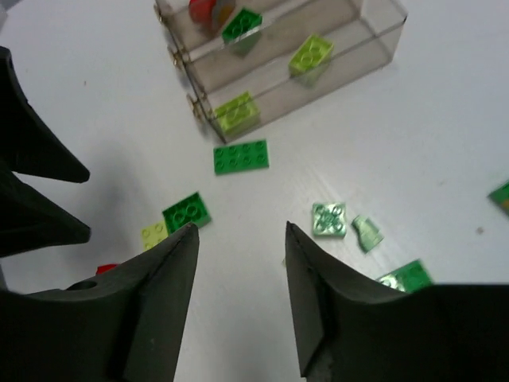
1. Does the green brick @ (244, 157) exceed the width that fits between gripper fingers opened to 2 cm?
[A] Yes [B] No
[A]
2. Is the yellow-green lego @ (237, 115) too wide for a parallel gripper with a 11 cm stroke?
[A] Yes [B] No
[B]
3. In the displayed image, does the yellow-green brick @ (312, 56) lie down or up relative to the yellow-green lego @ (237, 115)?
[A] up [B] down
[A]
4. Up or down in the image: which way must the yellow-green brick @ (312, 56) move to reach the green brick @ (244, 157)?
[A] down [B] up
[A]
